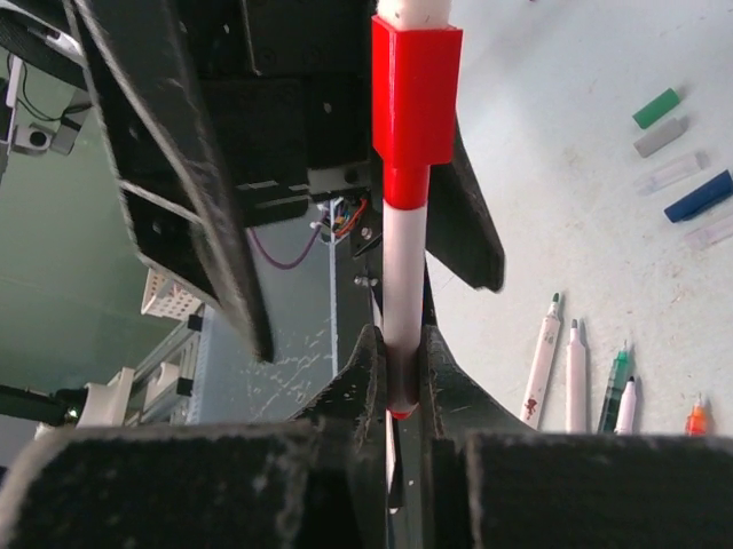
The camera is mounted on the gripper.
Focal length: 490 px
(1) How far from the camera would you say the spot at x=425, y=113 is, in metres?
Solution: 0.083 m.
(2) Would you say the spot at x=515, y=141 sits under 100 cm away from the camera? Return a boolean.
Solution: True
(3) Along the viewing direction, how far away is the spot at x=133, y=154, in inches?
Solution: 5.8 in.
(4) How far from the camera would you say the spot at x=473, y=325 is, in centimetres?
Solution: 40.8 cm.
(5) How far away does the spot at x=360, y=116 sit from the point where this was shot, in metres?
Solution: 0.186 m.
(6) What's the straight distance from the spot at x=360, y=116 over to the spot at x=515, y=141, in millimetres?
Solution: 301 mm.
